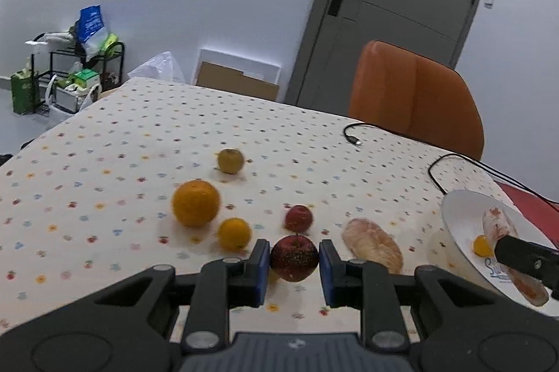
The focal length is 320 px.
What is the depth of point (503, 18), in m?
1.217
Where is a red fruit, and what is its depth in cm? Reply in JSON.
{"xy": [293, 255], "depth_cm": 13.6}
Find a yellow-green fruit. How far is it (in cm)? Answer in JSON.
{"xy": [231, 161], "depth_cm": 31.8}
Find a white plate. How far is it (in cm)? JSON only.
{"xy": [464, 207], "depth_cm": 35.4}
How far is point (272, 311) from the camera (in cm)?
20.1
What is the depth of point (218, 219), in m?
0.263
